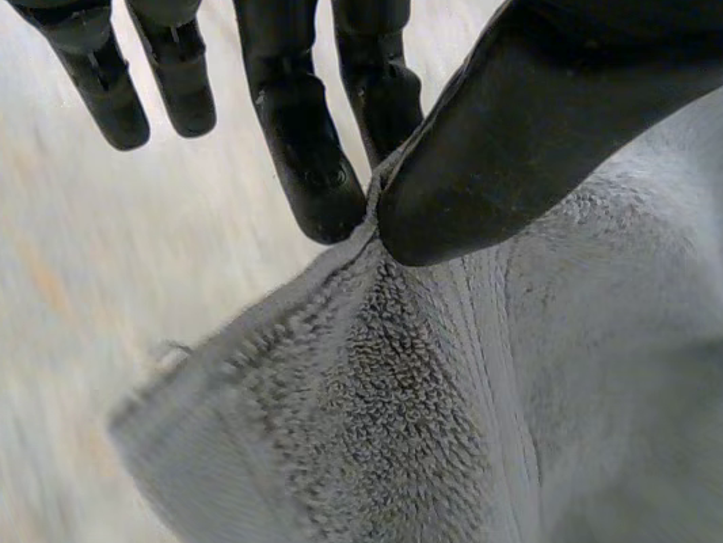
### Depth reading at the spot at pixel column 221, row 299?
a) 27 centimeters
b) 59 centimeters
b) 59 centimeters

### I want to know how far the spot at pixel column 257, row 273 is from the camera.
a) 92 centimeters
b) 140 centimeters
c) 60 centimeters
c) 60 centimeters

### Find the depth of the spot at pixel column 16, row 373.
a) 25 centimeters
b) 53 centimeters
b) 53 centimeters

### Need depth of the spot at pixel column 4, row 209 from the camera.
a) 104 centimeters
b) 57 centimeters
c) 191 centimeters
b) 57 centimeters

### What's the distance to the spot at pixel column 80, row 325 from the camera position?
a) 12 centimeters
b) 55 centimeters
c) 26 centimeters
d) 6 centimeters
b) 55 centimeters

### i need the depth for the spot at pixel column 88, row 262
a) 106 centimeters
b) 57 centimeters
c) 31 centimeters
b) 57 centimeters

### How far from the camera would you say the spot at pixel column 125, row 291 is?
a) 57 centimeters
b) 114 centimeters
a) 57 centimeters

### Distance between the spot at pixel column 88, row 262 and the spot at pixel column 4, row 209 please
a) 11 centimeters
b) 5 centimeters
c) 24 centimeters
a) 11 centimeters

